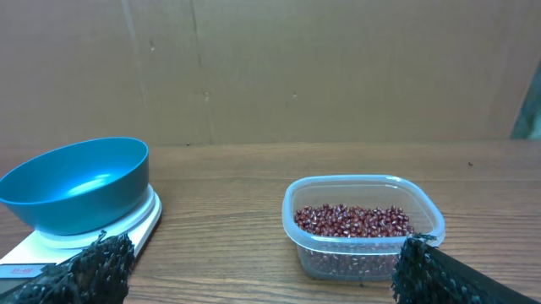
The separation between the fingertips and the blue bowl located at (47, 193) measures 41.9 cm.
Measured along the approach axis, the fingertips are short of the white scale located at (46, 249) by 17.6 cm.
For the fingers to line up with the white scale, the hand should shift 27.0 cm left.
